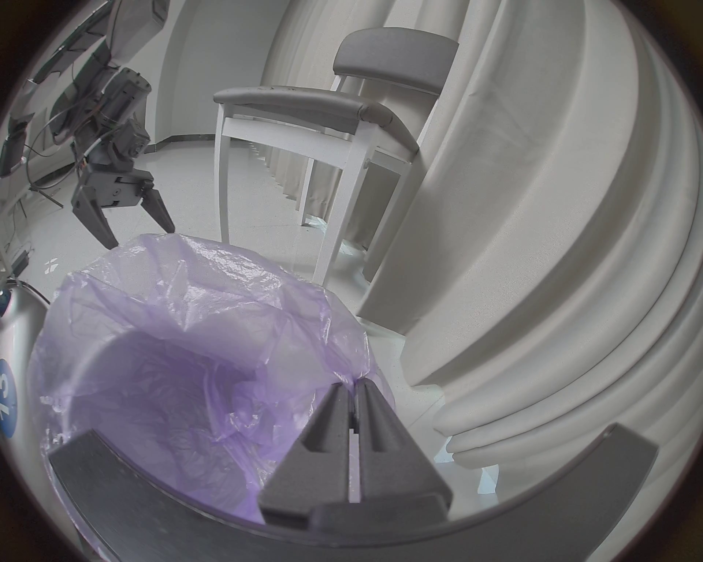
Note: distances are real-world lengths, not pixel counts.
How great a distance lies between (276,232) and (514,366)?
2.638 feet

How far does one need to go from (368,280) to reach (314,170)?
0.470 m

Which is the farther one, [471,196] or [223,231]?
[223,231]

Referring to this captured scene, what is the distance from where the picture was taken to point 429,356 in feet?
1.122

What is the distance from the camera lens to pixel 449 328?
31.5 centimetres

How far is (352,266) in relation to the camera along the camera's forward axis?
0.692 m

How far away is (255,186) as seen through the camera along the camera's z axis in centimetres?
97.4

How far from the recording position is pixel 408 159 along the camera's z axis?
1.258 feet

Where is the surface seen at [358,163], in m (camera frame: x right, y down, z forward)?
(0.009, -0.154, 0.223)

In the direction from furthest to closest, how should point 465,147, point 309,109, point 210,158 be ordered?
point 210,158 → point 465,147 → point 309,109

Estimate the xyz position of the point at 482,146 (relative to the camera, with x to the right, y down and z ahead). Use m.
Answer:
(0.199, -0.206, 0.214)

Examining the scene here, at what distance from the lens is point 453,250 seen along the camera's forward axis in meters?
0.325

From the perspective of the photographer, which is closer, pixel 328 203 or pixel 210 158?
pixel 328 203

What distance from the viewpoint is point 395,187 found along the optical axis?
0.585 meters

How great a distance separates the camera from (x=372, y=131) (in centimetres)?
19.4

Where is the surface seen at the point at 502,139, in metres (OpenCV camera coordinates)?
(0.229, -0.214, 0.195)

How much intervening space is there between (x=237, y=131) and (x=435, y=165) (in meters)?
0.364

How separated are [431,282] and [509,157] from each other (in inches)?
10.65

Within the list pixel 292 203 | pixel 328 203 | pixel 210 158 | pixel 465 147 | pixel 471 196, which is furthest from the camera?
pixel 210 158

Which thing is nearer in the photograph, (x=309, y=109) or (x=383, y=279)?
(x=309, y=109)

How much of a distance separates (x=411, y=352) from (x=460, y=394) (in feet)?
0.479

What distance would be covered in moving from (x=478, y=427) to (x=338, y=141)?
512 mm

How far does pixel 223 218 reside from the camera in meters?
0.422
